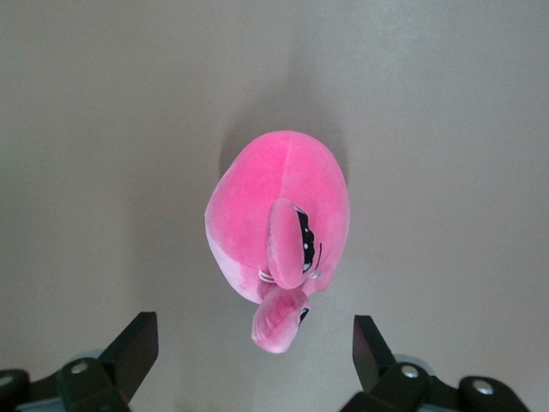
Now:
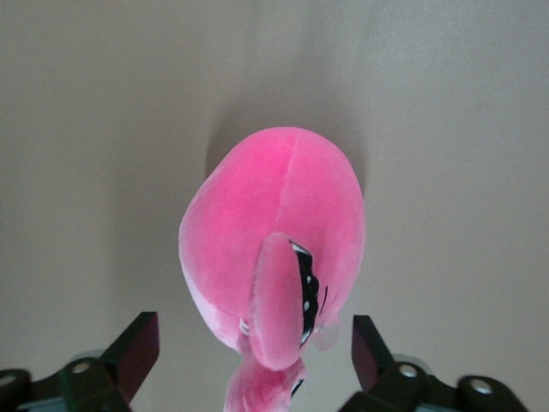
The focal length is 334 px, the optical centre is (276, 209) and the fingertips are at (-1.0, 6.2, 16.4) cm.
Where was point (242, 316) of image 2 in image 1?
[260, 267]
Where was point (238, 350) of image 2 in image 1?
[258, 298]
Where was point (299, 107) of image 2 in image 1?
[291, 116]
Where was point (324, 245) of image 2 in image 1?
[316, 211]
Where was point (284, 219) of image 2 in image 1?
[286, 194]
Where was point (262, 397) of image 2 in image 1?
[279, 314]
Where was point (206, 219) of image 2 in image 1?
[228, 201]
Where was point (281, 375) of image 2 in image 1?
[292, 300]
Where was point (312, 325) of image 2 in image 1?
[311, 262]
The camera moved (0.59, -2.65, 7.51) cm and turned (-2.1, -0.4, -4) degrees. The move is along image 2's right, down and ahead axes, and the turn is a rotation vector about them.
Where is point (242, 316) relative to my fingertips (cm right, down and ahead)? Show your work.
Match in image 1: (260, 267)
Lens distortion: small
Corrected for the turn = (260, 267) rotated by (2.1, 0.4, 4) degrees = (259, 253)
Parallax in y = 253 - 316 = -63 px
Pixels from centre = 253 - 209 = 44 px
Depth = (focal length · move down - pixels from centre · move ahead) / parallax = (334 · (-2.65) - 44 · 7.51) / (-63) = (-885.1 - 330.44) / (-63) = -1215.54 / (-63) = 19.3 cm
Right of the camera = (x - centre x) · depth / focal length = (242 - 276) · 19.3 / 334 = -2.0 cm
Down from the camera = (y - centre y) · depth / focal length = (316 - 209) · 19.3 / 334 = 6.2 cm
From the fingertips = (right, down, depth) - fingertips = (-2.0, 6.2, 19.3) - (-1.0, 6.2, 16.4) = (-1.0, 0.0, 2.9) cm
Would the fingertips close on that exact spot? no
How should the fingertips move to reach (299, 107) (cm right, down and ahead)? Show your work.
Match in image 1: (291, 116)
Lens distortion: small
Corrected for the turn = (291, 116) rotated by (2.1, 0.4, 4) degrees = (300, 104)
Parallax in y = 104 - 107 = -3 px, too small to triangulate
Depth by eye ≈ 29.7 cm
Right of the camera = (x - centre x) · depth / focal length = (299 - 276) · 29.7 / 334 = 2.0 cm
Down from the camera = (y - centre y) · depth / focal length = (107 - 209) · 29.7 / 334 = -9.1 cm
From the fingertips = (right, down, depth) - fingertips = (2.0, -9.1, 29.7) - (-1.0, 6.2, 16.4) = (3.0, -15.3, 13.3) cm
Would the fingertips close on that exact spot? no
